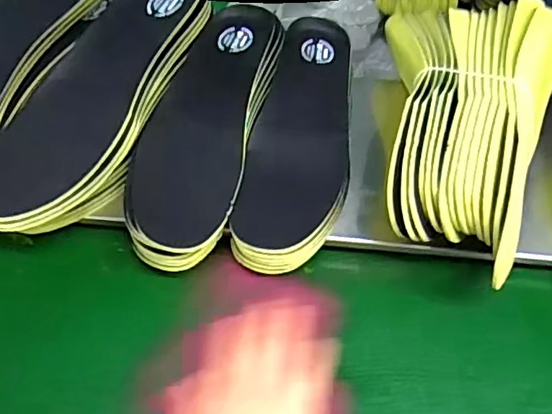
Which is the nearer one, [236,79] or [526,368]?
[526,368]

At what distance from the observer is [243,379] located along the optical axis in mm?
439

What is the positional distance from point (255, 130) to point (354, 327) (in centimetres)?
21.1

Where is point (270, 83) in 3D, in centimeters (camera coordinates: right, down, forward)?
(-0.5, -12.4, 55.7)

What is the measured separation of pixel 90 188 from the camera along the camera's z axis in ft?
1.60

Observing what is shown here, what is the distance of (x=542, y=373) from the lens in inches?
18.91

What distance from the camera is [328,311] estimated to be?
1.623ft

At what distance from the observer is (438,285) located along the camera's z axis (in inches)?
20.35

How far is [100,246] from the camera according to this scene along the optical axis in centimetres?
53.0

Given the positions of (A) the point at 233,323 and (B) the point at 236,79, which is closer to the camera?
(A) the point at 233,323

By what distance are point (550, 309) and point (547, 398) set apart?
0.09 m

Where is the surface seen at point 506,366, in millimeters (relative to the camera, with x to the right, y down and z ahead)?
(199, 137, 478)

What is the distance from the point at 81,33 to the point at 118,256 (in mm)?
215

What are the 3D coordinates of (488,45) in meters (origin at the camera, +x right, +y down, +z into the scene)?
(0.213, -0.162, 0.558)

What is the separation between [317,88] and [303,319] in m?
0.24

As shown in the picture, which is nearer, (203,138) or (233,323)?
(233,323)

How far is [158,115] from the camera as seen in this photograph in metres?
0.54

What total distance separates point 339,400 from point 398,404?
52 mm

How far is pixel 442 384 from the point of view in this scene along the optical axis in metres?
0.47

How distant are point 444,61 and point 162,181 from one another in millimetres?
294

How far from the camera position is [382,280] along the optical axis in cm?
51.8
